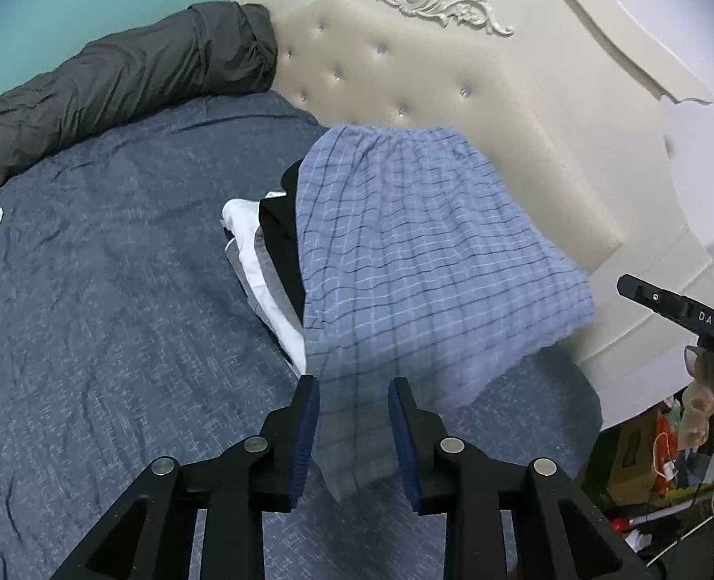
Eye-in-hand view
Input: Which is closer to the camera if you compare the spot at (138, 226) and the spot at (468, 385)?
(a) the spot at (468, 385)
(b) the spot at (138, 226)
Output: a
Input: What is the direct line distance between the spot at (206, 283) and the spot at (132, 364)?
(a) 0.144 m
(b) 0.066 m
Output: a
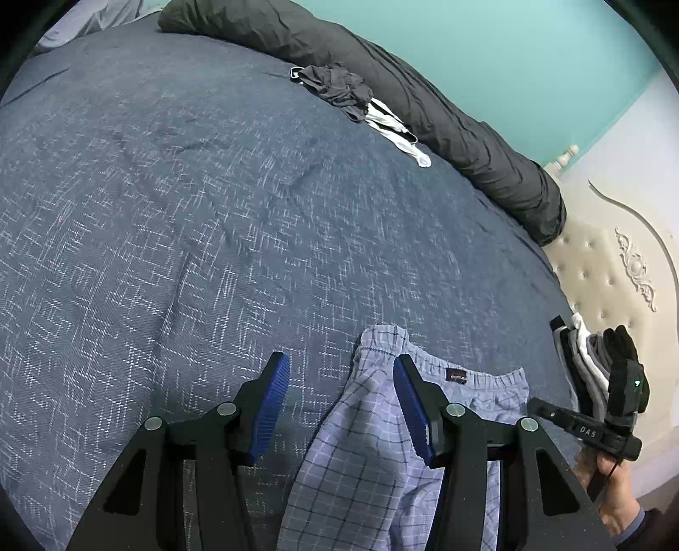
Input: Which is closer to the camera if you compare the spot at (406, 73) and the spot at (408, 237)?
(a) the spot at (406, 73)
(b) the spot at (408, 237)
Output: b
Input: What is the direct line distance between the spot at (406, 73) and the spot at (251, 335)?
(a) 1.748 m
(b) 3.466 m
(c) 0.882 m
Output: c
